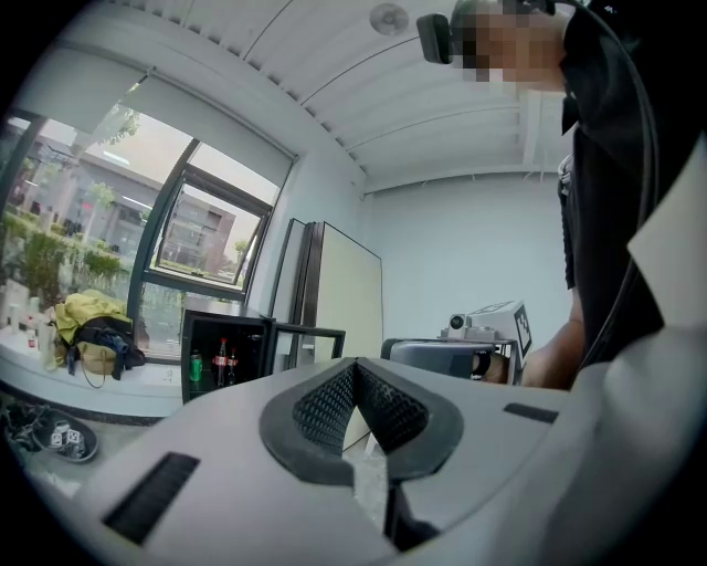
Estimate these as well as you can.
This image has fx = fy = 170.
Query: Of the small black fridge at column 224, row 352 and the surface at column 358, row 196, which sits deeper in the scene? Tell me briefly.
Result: Probably the surface at column 358, row 196.
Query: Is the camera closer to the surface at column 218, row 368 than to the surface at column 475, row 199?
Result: yep
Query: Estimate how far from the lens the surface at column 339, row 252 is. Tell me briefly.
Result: Somewhere near 131 cm.
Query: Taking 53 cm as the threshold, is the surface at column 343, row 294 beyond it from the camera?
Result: yep
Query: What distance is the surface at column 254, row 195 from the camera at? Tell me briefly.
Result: Depth: 132 cm.
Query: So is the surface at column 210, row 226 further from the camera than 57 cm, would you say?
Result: yep
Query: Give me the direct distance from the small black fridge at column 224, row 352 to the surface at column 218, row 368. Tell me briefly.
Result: I get 12 cm.
